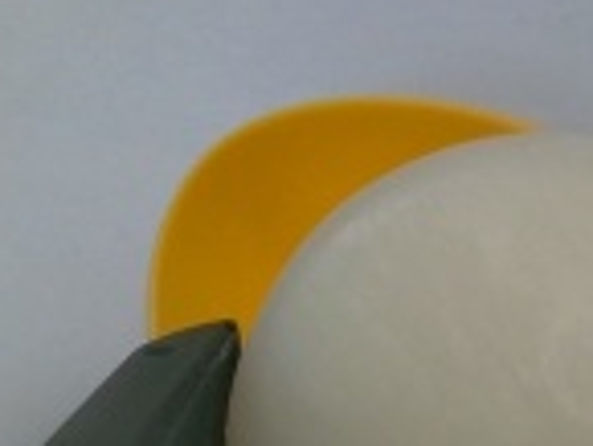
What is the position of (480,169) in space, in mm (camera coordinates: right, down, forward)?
(18, -5, 88)

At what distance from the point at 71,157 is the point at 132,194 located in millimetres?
20

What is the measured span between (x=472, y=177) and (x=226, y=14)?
0.493 feet

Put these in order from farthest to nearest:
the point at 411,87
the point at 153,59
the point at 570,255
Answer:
the point at 153,59, the point at 411,87, the point at 570,255

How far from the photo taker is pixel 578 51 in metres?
0.194

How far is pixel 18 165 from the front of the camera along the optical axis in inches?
8.85

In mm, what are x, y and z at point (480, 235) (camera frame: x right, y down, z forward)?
(17, 1, 83)

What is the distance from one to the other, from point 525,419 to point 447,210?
22 millimetres

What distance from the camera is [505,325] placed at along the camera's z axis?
0.078 meters

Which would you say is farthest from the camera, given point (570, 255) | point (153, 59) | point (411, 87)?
point (153, 59)

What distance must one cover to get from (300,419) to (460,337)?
17 millimetres

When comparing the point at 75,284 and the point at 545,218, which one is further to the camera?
the point at 75,284

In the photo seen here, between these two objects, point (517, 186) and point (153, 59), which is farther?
point (153, 59)

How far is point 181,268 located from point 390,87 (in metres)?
0.087

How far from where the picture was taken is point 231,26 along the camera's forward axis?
0.225 meters

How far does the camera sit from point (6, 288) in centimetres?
21.1

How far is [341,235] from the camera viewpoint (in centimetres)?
8.8

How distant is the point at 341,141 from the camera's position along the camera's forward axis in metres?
0.139

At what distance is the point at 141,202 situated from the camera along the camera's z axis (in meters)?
0.211

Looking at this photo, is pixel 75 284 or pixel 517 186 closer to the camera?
pixel 517 186

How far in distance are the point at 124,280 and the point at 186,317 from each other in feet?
0.236

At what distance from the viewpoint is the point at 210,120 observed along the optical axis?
215 millimetres

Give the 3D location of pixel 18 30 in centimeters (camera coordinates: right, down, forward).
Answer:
(-6.7, -4.7, 24.3)
